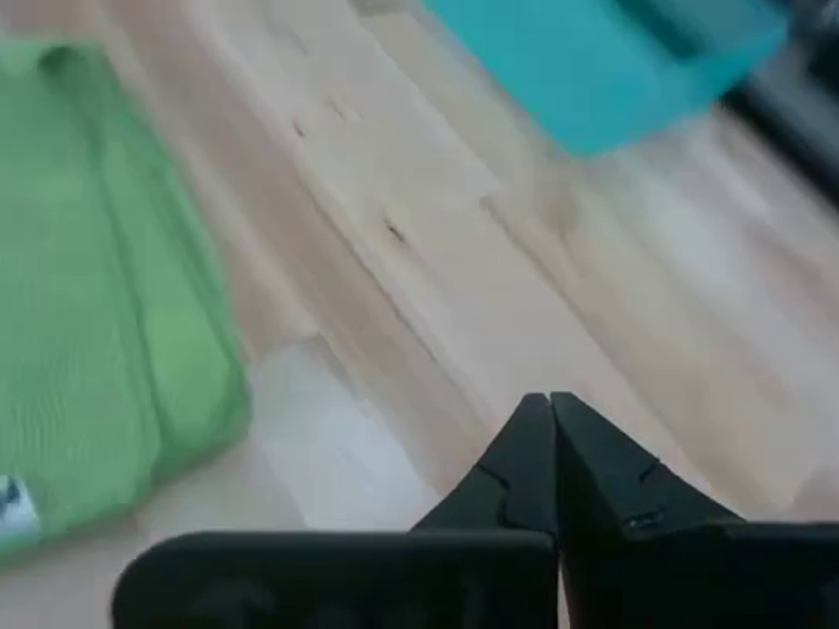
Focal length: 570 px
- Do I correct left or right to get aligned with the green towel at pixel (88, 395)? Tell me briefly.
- My answer: left.
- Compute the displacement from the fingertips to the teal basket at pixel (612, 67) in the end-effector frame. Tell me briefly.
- Head 2.2 inches right, 2.9 inches up and 9.5 inches forward.
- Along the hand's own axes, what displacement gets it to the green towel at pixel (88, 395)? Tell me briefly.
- Move 6.1 inches left, 1.6 inches down and 3.3 inches forward.
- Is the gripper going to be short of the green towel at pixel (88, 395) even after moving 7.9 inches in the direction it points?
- No.
